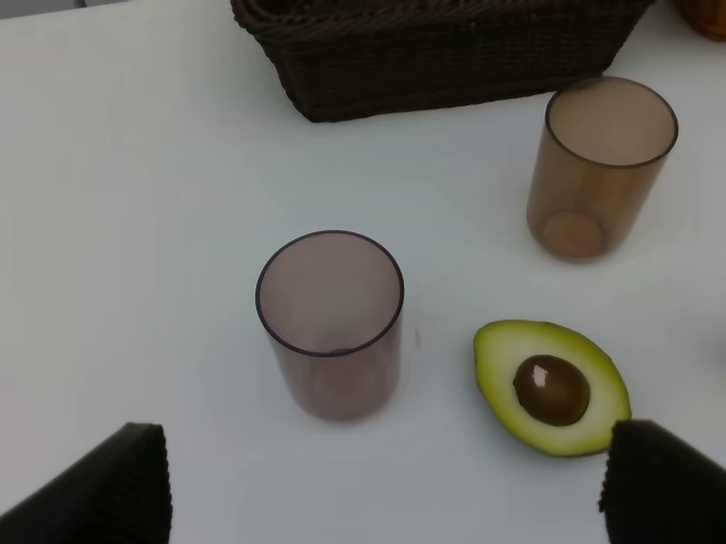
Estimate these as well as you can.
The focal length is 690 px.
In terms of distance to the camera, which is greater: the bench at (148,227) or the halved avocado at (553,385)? Probably the bench.
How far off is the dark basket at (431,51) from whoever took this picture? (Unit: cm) Approximately 47.9 centimeters.
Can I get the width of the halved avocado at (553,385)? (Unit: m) My estimate is 0.074 meters.
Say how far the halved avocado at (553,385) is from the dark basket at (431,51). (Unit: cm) About 24.8 centimeters, straight-line.
